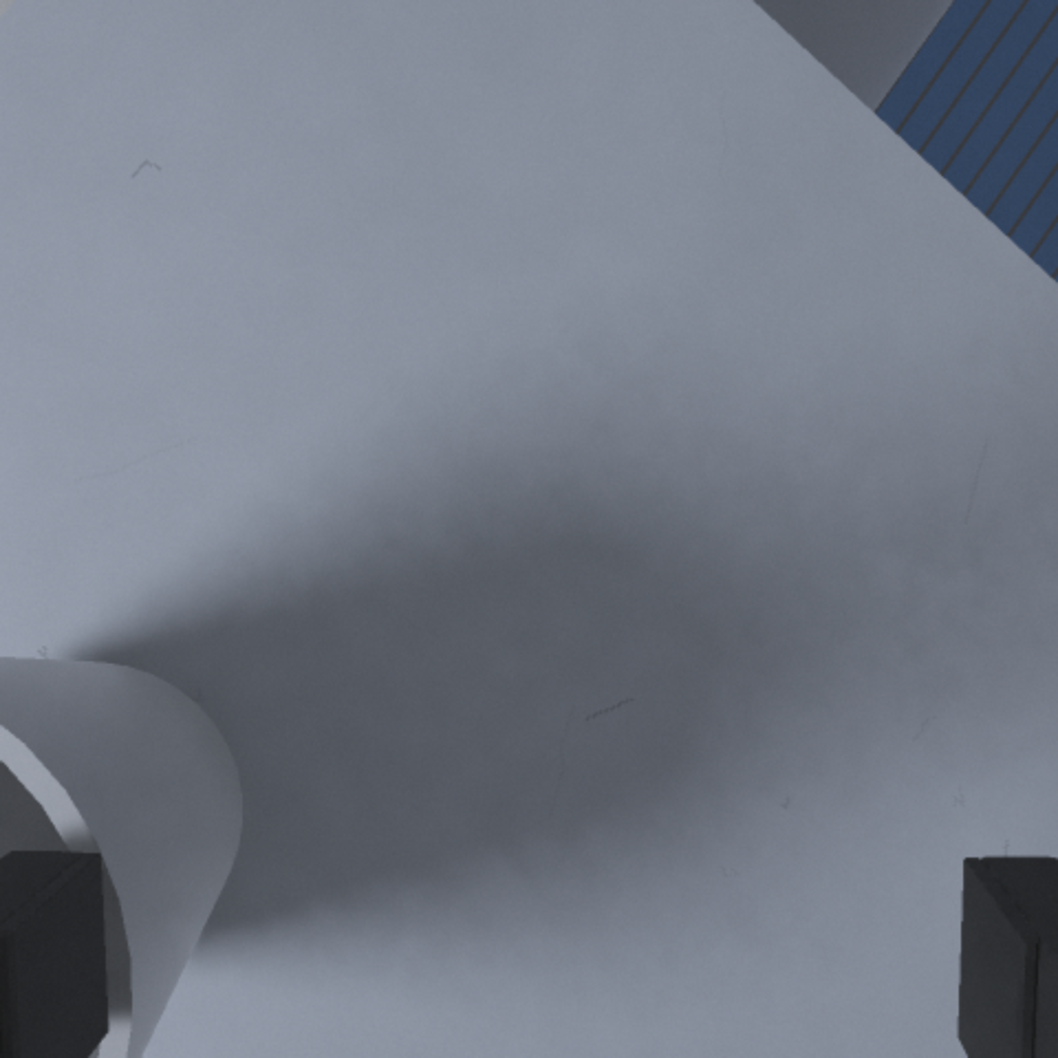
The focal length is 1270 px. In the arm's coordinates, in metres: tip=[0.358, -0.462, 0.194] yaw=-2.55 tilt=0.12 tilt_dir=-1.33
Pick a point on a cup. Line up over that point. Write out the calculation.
Cup: at (100, 790)
Going straight down, the gripper lands at: (550, 772)
Gap right in the picture: about -0.052 m
Gap up in the picture: about 0.013 m
Picture right, in the arm's axes = (cos(yaw), sin(yaw)) = (cos(-2.55), sin(-2.55)) = (-0.830, -0.558)
Picture up, in the arm's axes = (-sin(yaw), cos(yaw)) = (0.558, -0.830)
Move = gap right * picture right + gap up * picture up = -0.052 * (-0.830, -0.558) + 0.013 * (0.558, -0.830) = (0.050, 0.018) m
Target = tip + move = (0.358, -0.462) + (0.050, 0.018) = (0.408, -0.444) m
Distance to move = sqrt(0.050^2 + 0.018^2) = 0.053 m
Lined up to begin with (within 0.02 m)? 0.053 >= 0.02, so no
